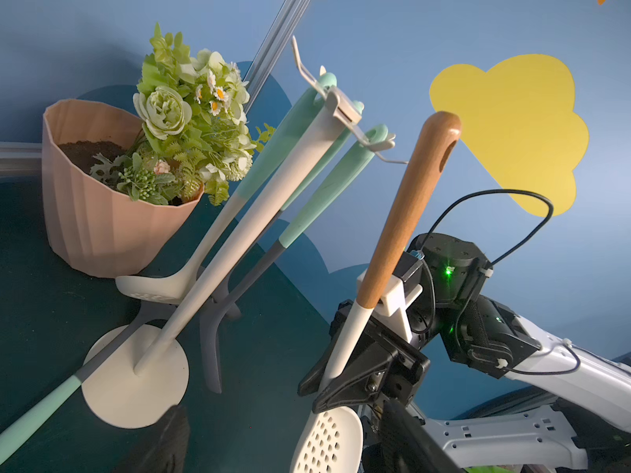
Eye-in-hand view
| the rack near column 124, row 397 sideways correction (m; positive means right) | -0.208 |
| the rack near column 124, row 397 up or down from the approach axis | down |
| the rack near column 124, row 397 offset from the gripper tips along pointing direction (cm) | 16.8 |
